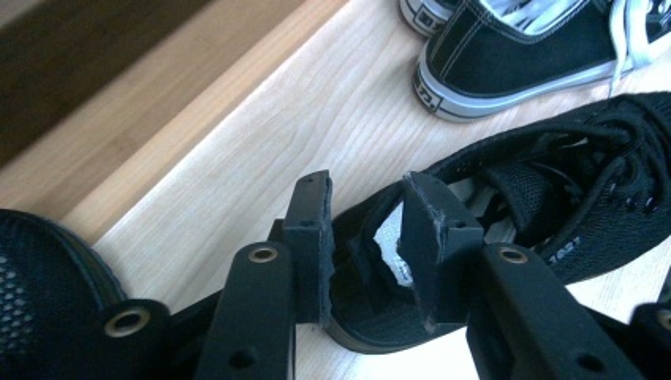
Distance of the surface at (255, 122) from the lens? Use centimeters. 24.1 centimetres
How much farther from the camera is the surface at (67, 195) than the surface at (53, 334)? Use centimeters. 6.5 centimetres
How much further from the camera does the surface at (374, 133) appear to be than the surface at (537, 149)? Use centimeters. 8.4 centimetres
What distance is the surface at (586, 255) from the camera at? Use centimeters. 15.0 centimetres
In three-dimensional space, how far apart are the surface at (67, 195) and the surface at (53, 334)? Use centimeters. 9.9 centimetres
